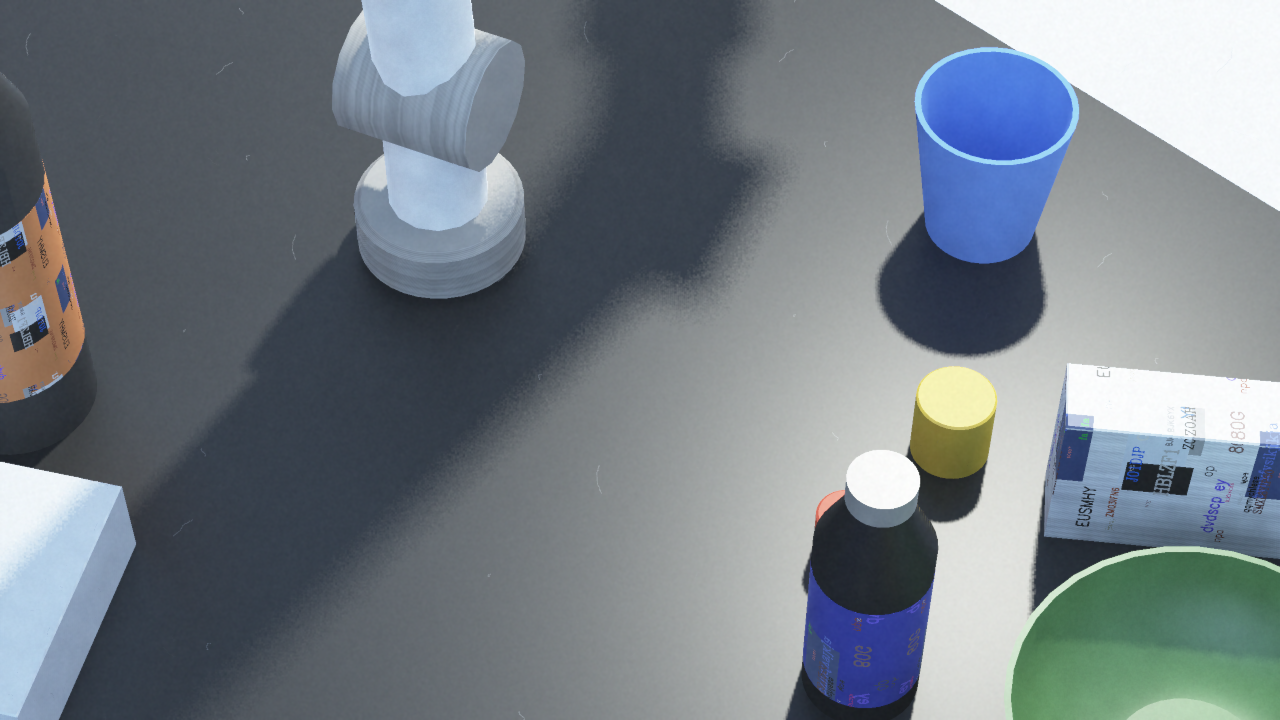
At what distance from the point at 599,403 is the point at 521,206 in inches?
4.43

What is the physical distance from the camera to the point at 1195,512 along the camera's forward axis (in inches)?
48.77

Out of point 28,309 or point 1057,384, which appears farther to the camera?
point 1057,384

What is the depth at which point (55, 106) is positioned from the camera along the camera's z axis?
1.444 metres

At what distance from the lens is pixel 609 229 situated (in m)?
1.389

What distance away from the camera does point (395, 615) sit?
124.0 cm

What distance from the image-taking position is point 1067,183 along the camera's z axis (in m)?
1.409

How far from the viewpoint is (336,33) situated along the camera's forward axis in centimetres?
147.9

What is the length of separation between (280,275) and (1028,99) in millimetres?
387

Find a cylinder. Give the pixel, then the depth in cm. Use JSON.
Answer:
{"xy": [953, 422], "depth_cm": 125.9}

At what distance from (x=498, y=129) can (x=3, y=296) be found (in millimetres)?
249

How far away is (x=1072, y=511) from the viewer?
4.098 ft

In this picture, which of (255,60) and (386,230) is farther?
(255,60)

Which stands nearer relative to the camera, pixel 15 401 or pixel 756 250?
pixel 15 401

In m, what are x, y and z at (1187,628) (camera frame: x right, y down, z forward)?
(0.246, 0.121, 1.216)

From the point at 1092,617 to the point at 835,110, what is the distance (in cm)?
35.5

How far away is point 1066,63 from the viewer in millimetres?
2336

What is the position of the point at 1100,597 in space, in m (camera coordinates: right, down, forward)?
(0.205, 0.106, 1.206)
